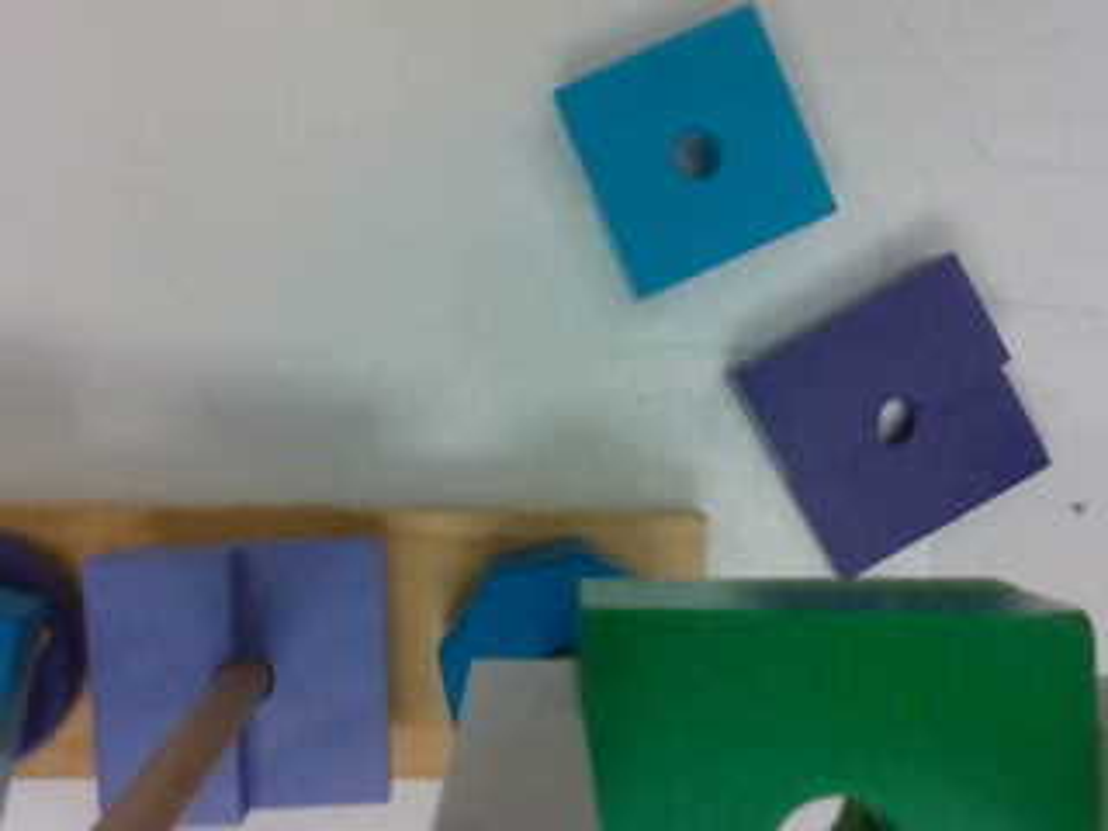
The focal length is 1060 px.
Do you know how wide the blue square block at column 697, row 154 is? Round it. roughly 7cm
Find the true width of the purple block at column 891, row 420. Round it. roughly 8cm
